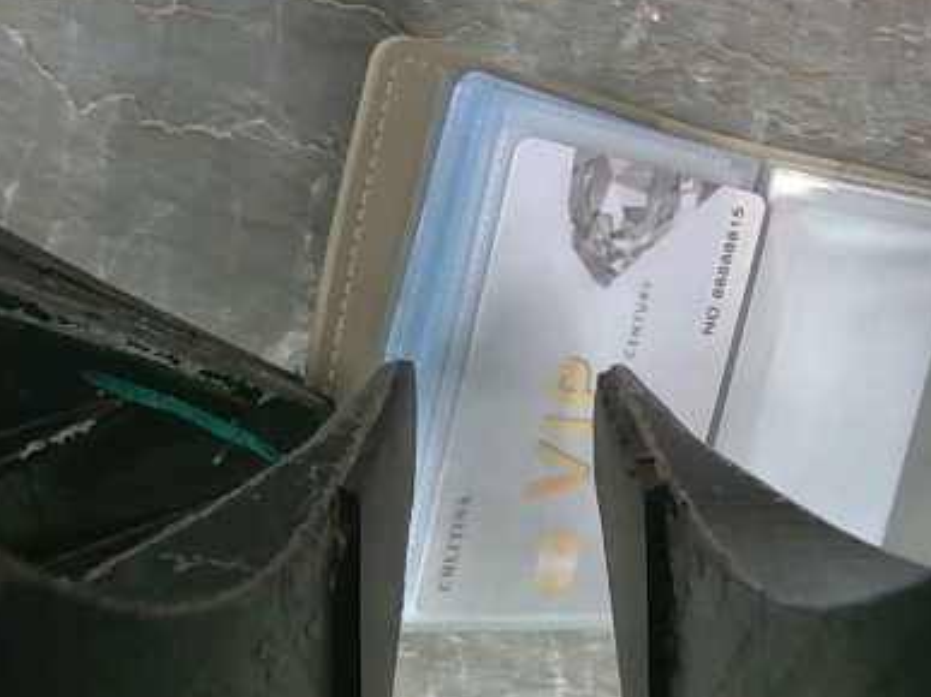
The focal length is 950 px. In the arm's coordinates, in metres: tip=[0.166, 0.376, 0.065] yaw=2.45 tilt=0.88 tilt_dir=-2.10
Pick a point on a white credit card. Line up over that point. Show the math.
White credit card: at (619, 263)
Where the gripper would land: (517, 377)
Error right in the picture ≈ 0.016 m
Error up in the picture ≈ 0.020 m
Picture right, in the arm's axes = (cos(yaw), sin(yaw)) = (cos(2.45), sin(2.45)) = (-0.770, 0.638)
Picture up, in the arm's axes = (-sin(yaw), cos(yaw)) = (-0.638, -0.770)
Move = error right × picture right + error up × picture up = 0.016 × (-0.770, 0.638) + 0.020 × (-0.638, -0.770) = (-0.025, -0.005) m
Goal = tip + move = (0.166, 0.376) + (-0.025, -0.005) = (0.141, 0.371) m
Length of the move = √((-0.025)² + (-0.005)²) = 0.025 m
Lined up already (within 0.02 m)? 0.025 ≥ 0.02, so no
